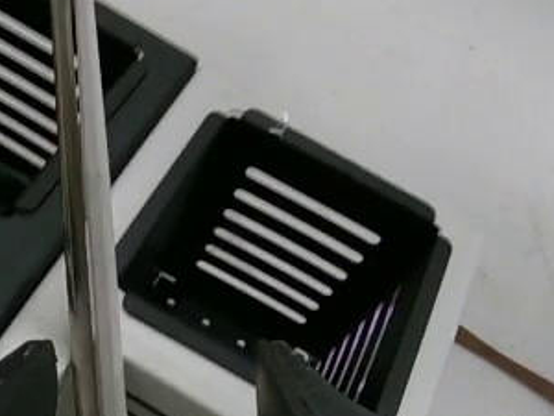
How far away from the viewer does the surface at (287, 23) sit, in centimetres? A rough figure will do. 47 centimetres.
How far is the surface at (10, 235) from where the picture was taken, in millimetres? 178 millimetres.
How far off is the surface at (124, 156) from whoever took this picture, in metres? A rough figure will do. 0.21 metres.
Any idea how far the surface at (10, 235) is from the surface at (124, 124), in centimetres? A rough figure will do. 5 centimetres.
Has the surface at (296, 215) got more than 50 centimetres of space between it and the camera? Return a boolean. False
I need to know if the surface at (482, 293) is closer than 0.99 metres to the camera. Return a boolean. True
